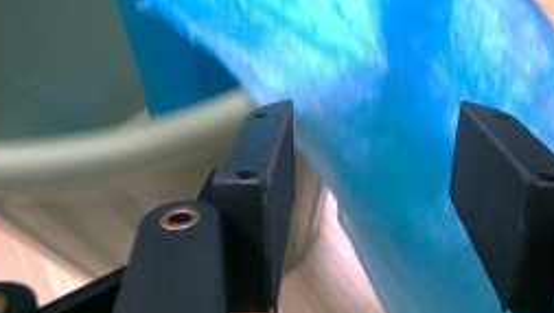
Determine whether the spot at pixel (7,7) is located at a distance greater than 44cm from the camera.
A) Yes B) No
B)
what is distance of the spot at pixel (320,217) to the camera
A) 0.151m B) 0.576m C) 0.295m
C)
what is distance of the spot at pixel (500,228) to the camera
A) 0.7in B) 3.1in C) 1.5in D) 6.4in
B)
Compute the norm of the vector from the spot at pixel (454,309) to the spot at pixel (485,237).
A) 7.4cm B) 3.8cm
A)
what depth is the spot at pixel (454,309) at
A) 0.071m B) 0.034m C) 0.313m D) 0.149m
D)
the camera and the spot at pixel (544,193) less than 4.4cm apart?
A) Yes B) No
B)
